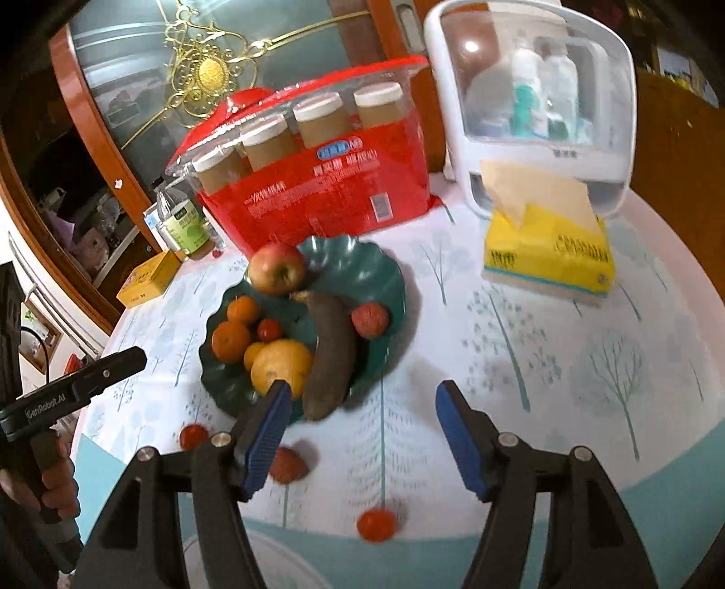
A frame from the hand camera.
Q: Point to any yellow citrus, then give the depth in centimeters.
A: column 282, row 365, 20.9 centimetres
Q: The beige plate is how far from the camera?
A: There isn't a beige plate in this view.
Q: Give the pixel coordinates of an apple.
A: column 277, row 268
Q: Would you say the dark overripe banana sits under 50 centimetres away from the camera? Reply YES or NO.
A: YES
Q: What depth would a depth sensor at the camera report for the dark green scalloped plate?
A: 28.8 centimetres or so.
